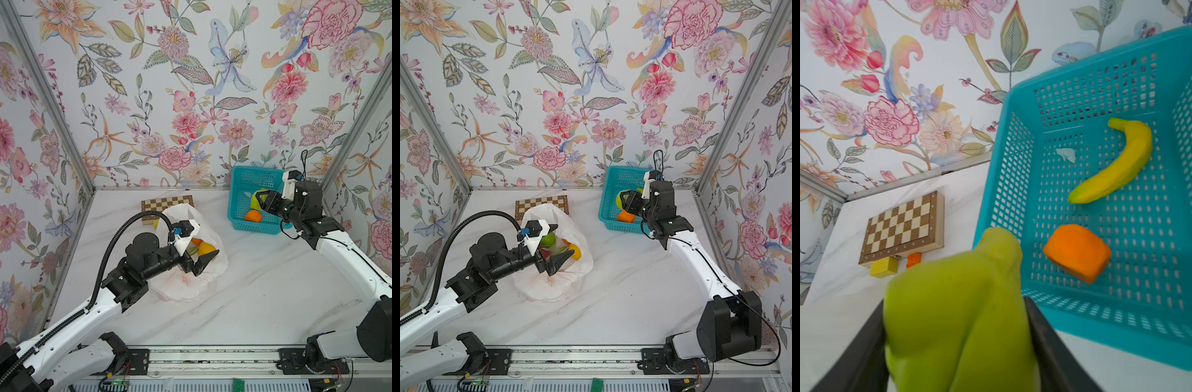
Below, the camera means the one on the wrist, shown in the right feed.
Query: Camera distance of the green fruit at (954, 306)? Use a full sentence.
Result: From the lens, the green fruit at (954, 306) is about 7.0 cm away.
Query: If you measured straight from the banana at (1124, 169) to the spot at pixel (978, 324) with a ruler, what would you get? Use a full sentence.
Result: Taking depth into account, the banana at (1124, 169) and the spot at pixel (978, 324) are 33.4 cm apart.
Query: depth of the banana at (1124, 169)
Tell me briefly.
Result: The scene depth at the banana at (1124, 169) is 34.5 cm.
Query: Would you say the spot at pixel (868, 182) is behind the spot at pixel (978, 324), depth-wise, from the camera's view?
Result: yep
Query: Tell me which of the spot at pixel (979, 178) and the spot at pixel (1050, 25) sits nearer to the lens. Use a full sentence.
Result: Out of the spot at pixel (979, 178) and the spot at pixel (1050, 25), closest to the camera is the spot at pixel (1050, 25).
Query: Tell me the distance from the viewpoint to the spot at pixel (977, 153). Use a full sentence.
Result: The camera is separated from the spot at pixel (977, 153) by 56.0 cm.
